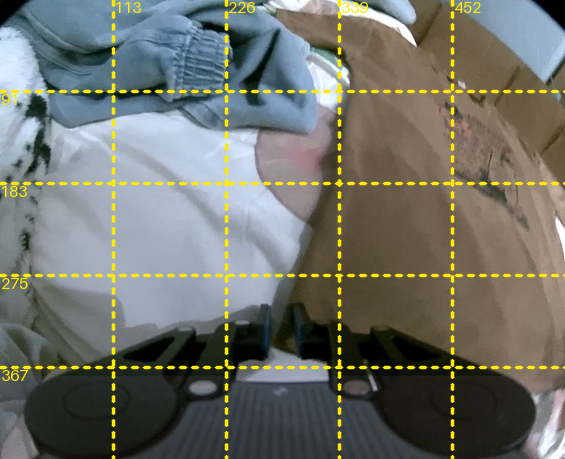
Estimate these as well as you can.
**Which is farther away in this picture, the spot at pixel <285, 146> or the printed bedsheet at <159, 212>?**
The spot at pixel <285, 146> is further.

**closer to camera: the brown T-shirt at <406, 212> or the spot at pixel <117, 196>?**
The spot at pixel <117, 196> is closer to the camera.

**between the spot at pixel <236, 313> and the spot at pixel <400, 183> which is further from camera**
The farther one is the spot at pixel <400, 183>.

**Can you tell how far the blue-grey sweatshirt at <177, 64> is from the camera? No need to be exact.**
Close to 160 millimeters.

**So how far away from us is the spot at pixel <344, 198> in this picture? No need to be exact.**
Depth: 194 millimeters.

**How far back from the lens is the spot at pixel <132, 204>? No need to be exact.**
Somewhere near 161 millimeters.

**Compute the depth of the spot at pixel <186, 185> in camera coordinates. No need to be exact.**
It's roughly 174 millimeters from the lens.

